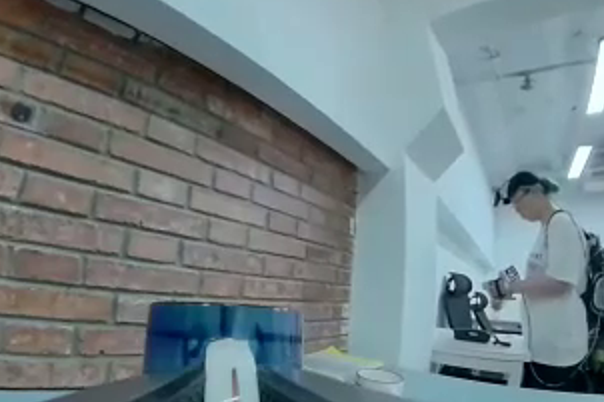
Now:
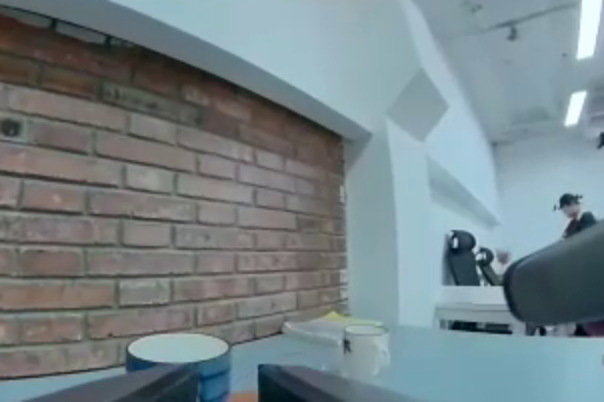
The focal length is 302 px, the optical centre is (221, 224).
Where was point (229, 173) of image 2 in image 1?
[244, 191]
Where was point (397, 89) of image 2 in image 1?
[418, 125]
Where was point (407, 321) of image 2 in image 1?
[406, 362]
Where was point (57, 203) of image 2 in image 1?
[60, 201]
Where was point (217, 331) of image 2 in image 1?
hidden
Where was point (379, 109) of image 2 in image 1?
[398, 143]
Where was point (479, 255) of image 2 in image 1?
[473, 299]
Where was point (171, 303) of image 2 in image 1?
hidden
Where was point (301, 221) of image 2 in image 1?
[310, 249]
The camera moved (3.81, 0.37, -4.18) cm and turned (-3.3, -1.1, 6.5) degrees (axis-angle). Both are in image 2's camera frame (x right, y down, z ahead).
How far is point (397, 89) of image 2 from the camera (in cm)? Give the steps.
In image 1: (418, 125)
Lens distortion: too large to triangulate
Depth by eye ~ 93.3 cm
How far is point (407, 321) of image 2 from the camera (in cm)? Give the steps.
In image 1: (406, 362)
Lens distortion: too large to triangulate
Depth by eye ~ 92.5 cm
